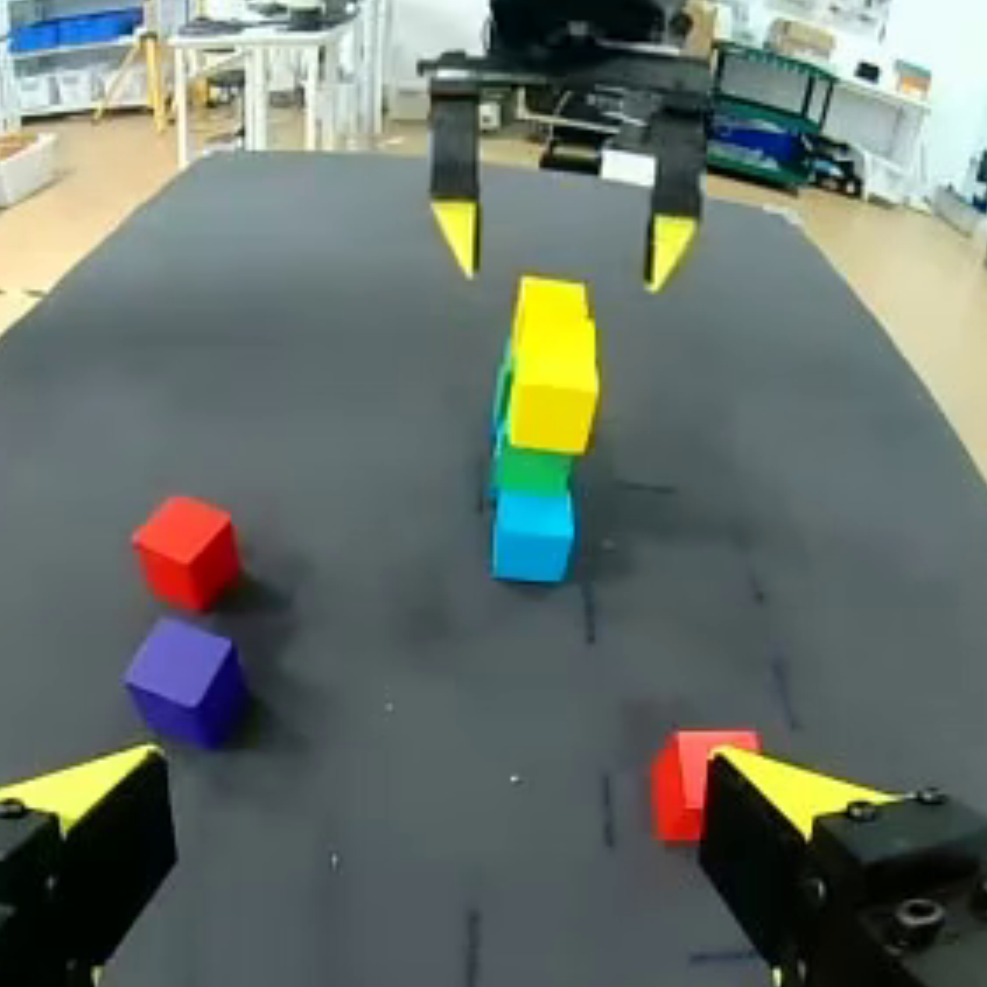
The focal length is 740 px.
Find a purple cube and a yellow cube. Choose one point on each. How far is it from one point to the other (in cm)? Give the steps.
Purple cube: pixel (187, 684), depth ~ 22.6 cm
Yellow cube: pixel (554, 383), depth ~ 27.2 cm
Gap across the image ~ 16.2 cm
Depth gap = 27.2 - 22.6 = 4.6 cm
Distance = sqrt(gap across the image**2 + depth gap**2) = sqrt(16.2**2 + 4.6**2) = 16.8 cm
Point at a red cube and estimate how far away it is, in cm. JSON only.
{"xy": [187, 544], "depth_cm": 27.3}
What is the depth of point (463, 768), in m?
0.248
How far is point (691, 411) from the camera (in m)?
0.431
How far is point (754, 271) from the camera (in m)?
0.617
